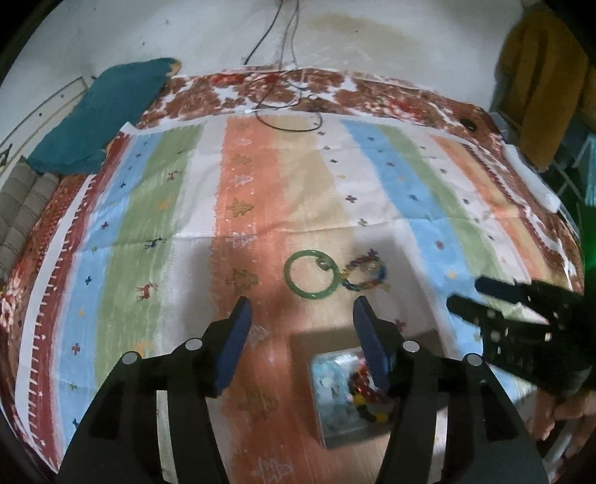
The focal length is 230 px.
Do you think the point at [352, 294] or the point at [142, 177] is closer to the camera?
The nearer one is the point at [352, 294].
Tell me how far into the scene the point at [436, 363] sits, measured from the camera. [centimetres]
Close to 6.3 cm.
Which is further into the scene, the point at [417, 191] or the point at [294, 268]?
The point at [417, 191] is the farther one.
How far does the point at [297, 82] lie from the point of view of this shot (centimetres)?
The point at [297, 82] sits about 68.3 cm away.
